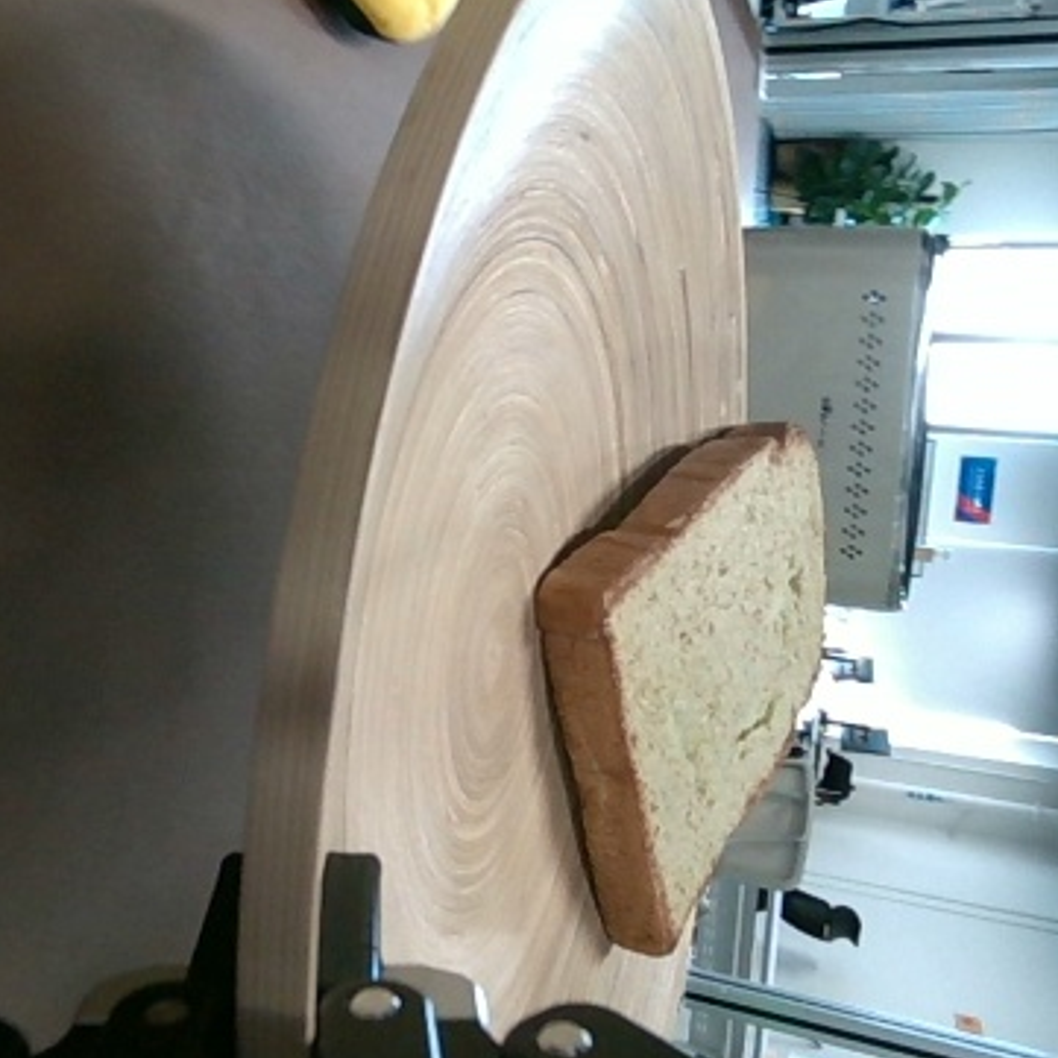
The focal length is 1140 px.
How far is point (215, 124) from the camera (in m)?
0.258
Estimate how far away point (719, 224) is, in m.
0.314
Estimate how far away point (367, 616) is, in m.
0.181
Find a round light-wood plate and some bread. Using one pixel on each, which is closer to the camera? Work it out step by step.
Round light-wood plate: pixel (543, 332), depth: about 24.6 cm
Bread: pixel (687, 616), depth: about 29.8 cm
Comparison: 24.6 < 29.8
Answer: round light-wood plate
